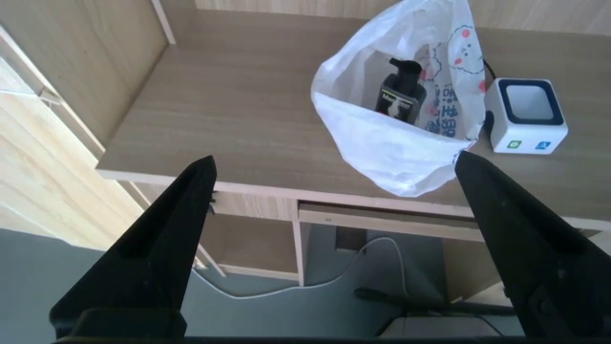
estimated depth of the point at (323,240):
46 inches
the point at (208,323) z distance from camera:
40 inches
the point at (573,188) distance from viewpoint:
19 inches
extra depth of the point at (239,219) over the point at (264,29):
14 inches
depth at the point at (180,107):
22 inches
distance camera to the point at (556,275):
3 inches
